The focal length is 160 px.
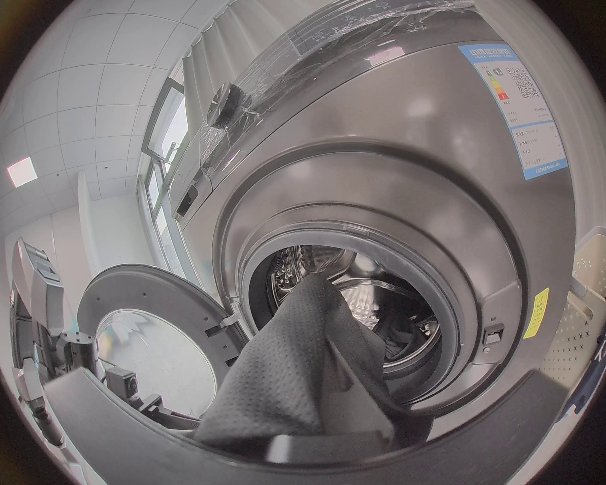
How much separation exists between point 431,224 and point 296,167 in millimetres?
123

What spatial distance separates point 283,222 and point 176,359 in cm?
34.6

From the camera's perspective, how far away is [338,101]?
10.0 centimetres

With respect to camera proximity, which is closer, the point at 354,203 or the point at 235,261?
the point at 354,203

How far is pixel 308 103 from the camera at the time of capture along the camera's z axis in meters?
0.110

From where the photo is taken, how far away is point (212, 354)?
252 mm

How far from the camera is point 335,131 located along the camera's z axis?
110 mm

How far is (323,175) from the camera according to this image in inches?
5.32

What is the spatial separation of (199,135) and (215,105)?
0.081 meters

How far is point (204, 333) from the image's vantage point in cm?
25.2

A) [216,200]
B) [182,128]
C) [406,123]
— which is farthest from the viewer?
[182,128]

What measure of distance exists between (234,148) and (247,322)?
281 millimetres

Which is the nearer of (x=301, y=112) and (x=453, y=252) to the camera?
(x=453, y=252)

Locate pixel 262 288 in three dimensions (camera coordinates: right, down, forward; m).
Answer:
(-0.073, 0.085, 0.284)

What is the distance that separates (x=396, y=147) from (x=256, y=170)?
13.1 cm

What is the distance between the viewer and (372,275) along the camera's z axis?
426mm

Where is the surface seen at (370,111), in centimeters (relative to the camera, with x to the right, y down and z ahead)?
(4.8, -9.2, 9.2)

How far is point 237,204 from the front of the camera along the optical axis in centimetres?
20.3

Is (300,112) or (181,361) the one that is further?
(181,361)

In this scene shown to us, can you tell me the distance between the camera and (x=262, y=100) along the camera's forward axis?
123mm

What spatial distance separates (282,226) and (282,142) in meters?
0.085

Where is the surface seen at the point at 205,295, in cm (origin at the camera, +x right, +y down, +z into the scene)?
(-18.7, 10.3, 27.7)

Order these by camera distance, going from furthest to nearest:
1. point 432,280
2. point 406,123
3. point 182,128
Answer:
point 182,128
point 432,280
point 406,123
